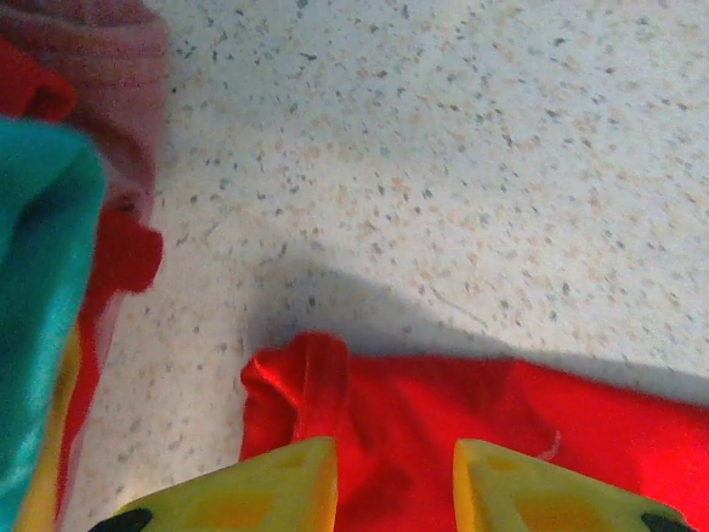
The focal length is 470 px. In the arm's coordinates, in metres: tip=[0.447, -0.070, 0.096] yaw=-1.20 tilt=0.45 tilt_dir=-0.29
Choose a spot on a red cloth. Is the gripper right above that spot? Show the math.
Red cloth: pixel (395, 412)
Spot straight below the gripper: (347, 386)
Gap right in the picture ≈ 0.017 m
Gap up in the picture ≈ -0.013 m
Picture right, in the arm's axes = (cos(yaw), sin(yaw)) = (cos(-1.20), sin(-1.20)) = (0.362, -0.932)
Picture up, in the arm's axes = (-sin(yaw), cos(yaw)) = (0.932, 0.362)
Move = gap right × picture right + gap up × picture up = 0.017 × (0.362, -0.932) + (-0.013) × (0.932, 0.362) = (-0.006, -0.021) m
New position = tip + move = (0.447, -0.070) + (-0.006, -0.021) = (0.441, -0.091) m
Length of the move = √((-0.006)² + (-0.021)²) = 0.022 m
Lined up (within 0.02 m)? 0.022 ≥ 0.02, so no
